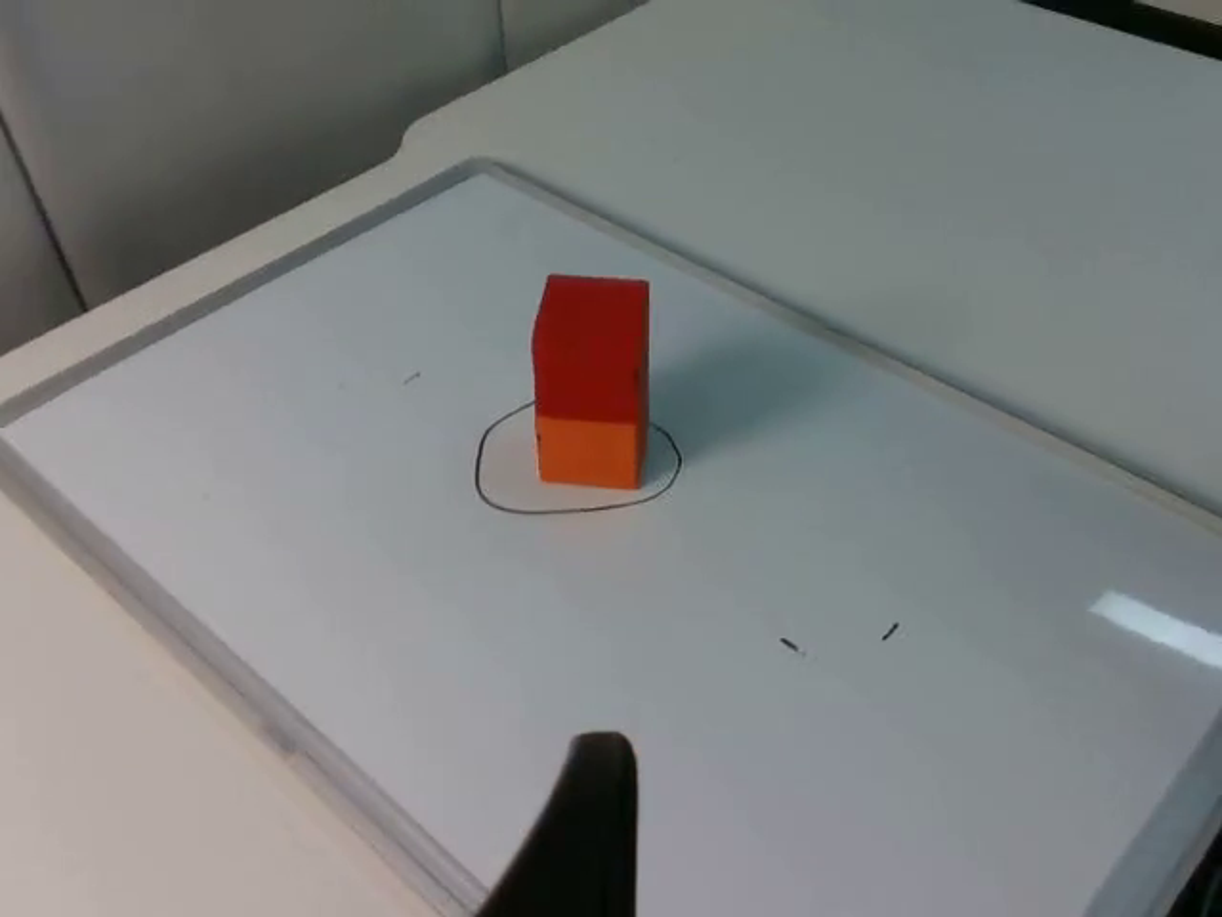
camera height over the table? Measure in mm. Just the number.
426
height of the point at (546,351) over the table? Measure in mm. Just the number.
96
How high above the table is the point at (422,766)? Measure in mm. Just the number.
0
